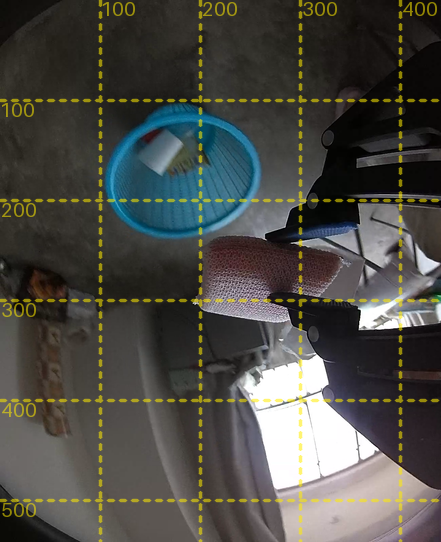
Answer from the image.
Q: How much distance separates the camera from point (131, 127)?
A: Around 34.1 centimetres
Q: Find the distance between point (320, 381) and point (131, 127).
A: Around 267.1 centimetres
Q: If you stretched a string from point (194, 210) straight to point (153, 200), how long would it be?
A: Around 8.6 centimetres
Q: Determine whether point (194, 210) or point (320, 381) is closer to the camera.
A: Point (194, 210)
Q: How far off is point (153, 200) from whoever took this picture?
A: Around 38.5 centimetres
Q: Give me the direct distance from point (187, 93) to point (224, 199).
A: Around 24.3 centimetres
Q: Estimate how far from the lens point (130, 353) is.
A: Around 100.8 centimetres
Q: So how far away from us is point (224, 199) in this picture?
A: Around 39.1 centimetres
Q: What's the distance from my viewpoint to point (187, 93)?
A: Around 30.7 centimetres
